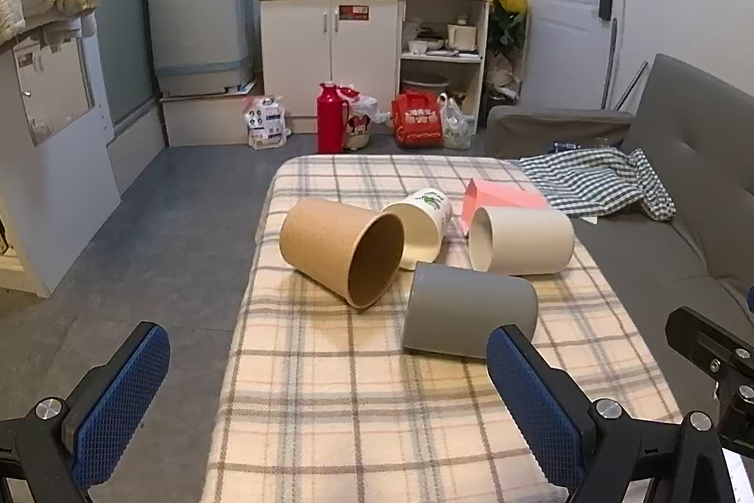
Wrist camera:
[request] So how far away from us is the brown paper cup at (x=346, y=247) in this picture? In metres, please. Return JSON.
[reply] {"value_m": 0.304}
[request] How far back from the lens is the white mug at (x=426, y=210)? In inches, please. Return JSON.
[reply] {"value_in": 14.1}
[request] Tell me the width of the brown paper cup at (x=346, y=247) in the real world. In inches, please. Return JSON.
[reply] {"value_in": 2.9}
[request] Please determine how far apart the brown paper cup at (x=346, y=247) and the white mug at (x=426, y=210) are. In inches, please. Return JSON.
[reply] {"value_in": 4.0}
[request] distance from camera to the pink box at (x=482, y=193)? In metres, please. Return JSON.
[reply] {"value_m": 0.398}
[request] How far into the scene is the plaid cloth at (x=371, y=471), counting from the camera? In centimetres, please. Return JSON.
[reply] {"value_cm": 21.5}
